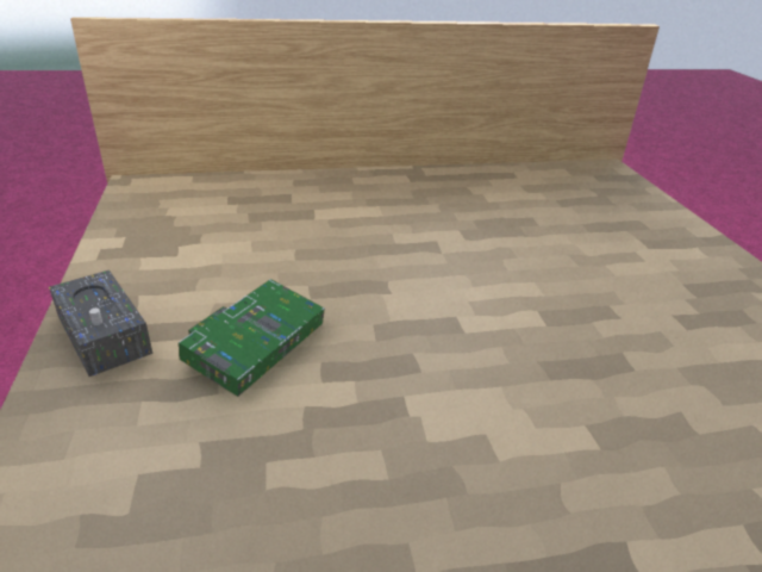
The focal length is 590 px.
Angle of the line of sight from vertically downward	57 deg
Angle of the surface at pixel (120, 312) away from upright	90 deg
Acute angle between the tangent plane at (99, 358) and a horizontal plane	90 deg
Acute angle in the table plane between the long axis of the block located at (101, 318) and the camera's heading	39 deg
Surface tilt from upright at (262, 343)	82 deg
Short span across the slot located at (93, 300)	0.04 metres
